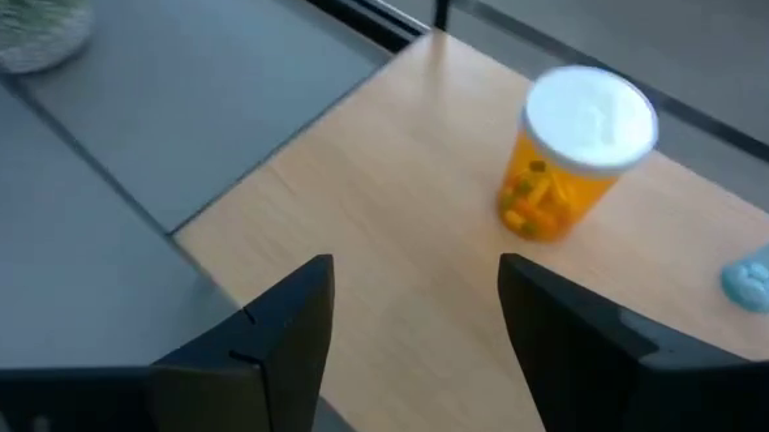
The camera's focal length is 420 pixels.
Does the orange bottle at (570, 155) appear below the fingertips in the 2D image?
no
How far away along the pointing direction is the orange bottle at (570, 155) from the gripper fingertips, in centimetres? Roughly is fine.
roughly 4 centimetres
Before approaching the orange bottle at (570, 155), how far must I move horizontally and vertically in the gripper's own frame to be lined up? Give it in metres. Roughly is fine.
right 0.05 metres, up 0.02 metres
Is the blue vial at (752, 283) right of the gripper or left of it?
right
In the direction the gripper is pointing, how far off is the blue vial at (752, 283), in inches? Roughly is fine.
roughly 2 inches
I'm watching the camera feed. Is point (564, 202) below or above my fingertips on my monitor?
above
